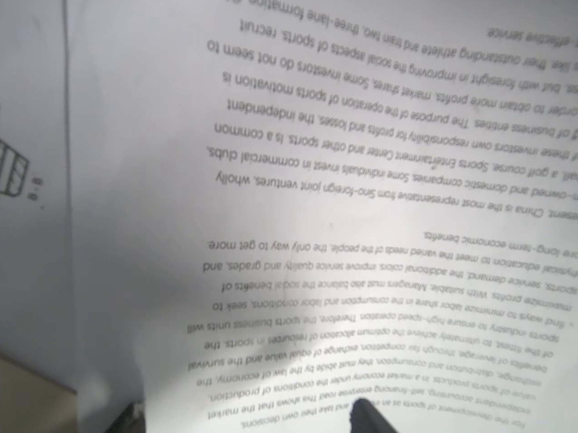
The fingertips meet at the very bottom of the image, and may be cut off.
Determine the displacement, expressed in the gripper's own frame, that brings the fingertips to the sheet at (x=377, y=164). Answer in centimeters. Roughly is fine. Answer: right: 5 centimeters, up: 6 centimeters, forward: 4 centimeters
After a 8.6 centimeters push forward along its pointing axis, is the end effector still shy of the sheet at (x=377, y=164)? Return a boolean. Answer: false
